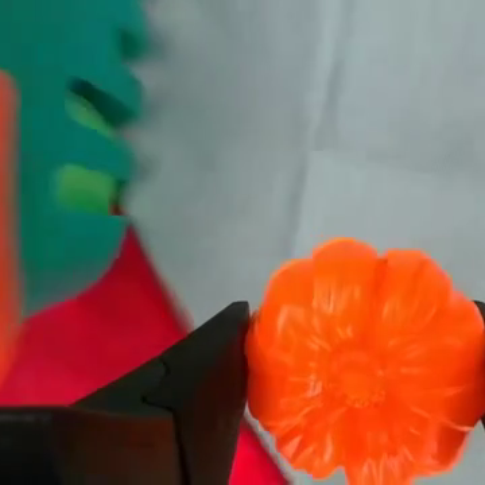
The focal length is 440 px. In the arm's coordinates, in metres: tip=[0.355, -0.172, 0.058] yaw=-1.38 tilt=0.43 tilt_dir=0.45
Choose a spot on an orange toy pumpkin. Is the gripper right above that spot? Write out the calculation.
Orange toy pumpkin: at (369, 384)
Spot straight below the gripper: (346, 324)
Offset right in the picture ≈ 0.005 m
Offset up in the picture ≈ -0.009 m
Picture right, in the arm's axes = (cos(yaw), sin(yaw)) = (cos(-1.38), sin(-1.38)) = (0.190, -0.982)
Picture up, in the arm's axes = (-sin(yaw), cos(yaw)) = (0.982, 0.190)
Move = offset right · picture right + offset up · picture up = 0.005 · (0.190, -0.982) + (-0.009) · (0.982, 0.190) = (-0.008, -0.007) m
Target = tip + move = (0.355, -0.172) + (-0.008, -0.007) = (0.347, -0.179) m
Length of the move = √((-0.008)² + (-0.007)²) = 0.011 m
Lined up (within 0.02 m)? 0.011 < 0.02, so yes
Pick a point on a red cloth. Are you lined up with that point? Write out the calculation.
Red cloth: at (103, 332)
Spot straight below the gripper: (346, 324)
Offset right in the picture ≈ -0.103 m
Offset up in the picture ≈ -0.012 m
Picture right, in the arm's axes = (cos(yaw), sin(yaw)) = (cos(-1.38), sin(-1.38)) = (0.190, -0.982)
Picture up, in the arm's axes = (-sin(yaw), cos(yaw)) = (0.982, 0.190)
Move = offset right · picture right + offset up · picture up = -0.103 · (0.190, -0.982) + (-0.012) · (0.982, 0.190) = (-0.031, 0.099) m
Target = tip + move = (0.355, -0.172) + (-0.031, 0.099) = (0.324, -0.073) m
Length of the move = √((-0.031)² + 0.099²) = 0.104 m
Lined up (within 0.02 m)? 0.104 ≥ 0.02, so no
